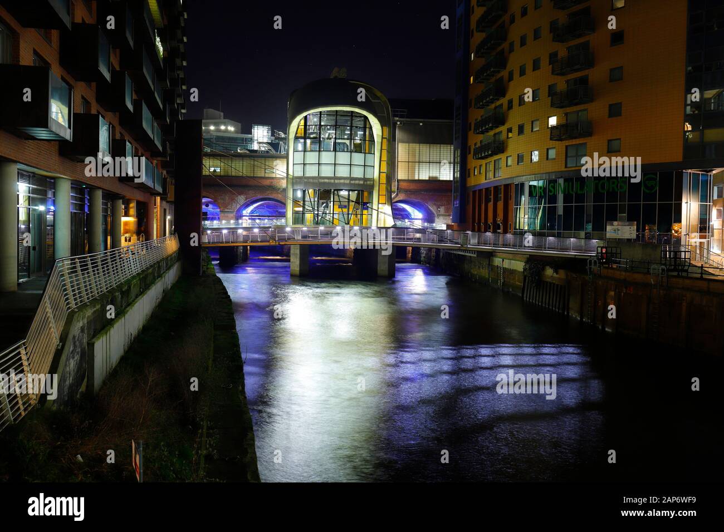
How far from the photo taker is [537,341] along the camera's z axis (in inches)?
1061

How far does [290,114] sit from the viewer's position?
63844 millimetres

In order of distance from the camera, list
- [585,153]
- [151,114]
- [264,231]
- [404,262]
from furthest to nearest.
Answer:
[404,262]
[264,231]
[585,153]
[151,114]

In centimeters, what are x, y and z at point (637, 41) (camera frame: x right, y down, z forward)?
(1653, -1346, 3675)

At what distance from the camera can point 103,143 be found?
2256cm

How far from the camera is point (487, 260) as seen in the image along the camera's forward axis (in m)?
49.8

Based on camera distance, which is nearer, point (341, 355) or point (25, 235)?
point (25, 235)

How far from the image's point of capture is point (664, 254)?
28547 mm

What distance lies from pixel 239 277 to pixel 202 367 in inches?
1513

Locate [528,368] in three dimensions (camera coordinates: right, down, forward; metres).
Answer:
(5.94, 3.67, 21.92)

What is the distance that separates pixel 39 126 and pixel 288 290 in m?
29.2

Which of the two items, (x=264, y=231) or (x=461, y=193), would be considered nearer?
(x=264, y=231)

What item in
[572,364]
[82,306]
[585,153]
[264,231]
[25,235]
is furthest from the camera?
[264,231]

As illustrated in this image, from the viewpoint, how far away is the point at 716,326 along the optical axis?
2194 centimetres

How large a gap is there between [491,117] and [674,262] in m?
29.3

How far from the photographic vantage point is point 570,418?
16.3 meters

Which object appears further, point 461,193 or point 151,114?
point 461,193

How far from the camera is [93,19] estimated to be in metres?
24.1

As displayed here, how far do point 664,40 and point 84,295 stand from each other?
3567 cm

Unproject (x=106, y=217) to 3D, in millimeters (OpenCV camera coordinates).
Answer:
(-13718, -2588, 32969)

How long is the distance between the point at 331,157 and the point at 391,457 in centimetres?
5087

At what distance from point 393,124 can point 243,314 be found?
155 ft

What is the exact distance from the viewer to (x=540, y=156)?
45.2 meters
